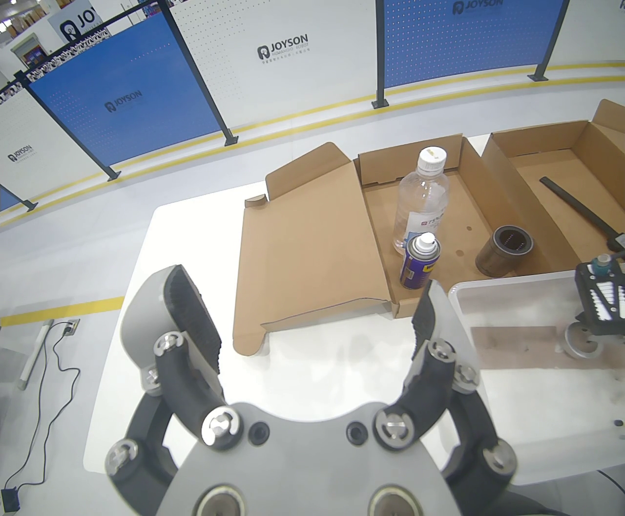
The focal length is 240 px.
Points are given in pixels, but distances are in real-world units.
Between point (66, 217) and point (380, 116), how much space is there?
3.364m

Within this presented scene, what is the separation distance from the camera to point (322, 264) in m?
0.391

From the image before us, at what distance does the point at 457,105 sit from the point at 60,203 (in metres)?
4.286

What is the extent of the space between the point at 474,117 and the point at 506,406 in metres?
2.267

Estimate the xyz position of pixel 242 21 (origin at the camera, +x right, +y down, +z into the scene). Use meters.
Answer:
(-0.483, -1.809, 1.593)

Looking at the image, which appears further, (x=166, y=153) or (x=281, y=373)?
(x=166, y=153)

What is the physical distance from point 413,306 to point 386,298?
1.57 inches

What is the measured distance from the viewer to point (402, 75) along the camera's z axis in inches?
76.81

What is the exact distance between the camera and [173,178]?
2231 millimetres

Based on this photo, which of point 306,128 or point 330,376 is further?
point 306,128

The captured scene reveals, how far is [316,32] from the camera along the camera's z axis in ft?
5.479

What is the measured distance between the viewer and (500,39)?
1.672 metres

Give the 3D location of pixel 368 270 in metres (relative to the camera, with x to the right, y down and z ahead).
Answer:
(0.090, 0.004, 0.346)

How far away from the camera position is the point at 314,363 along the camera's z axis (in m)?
0.361

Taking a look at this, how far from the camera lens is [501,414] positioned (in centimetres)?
27.7

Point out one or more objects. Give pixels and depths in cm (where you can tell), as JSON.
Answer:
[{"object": "spray can", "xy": [421, 261], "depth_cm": 30.7}, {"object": "black strip", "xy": [579, 208]}, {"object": "water bottle", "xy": [423, 206]}, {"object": "dark cylinder", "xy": [506, 248], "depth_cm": 30.8}]

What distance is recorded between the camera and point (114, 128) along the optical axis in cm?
217.8

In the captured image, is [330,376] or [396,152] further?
[396,152]
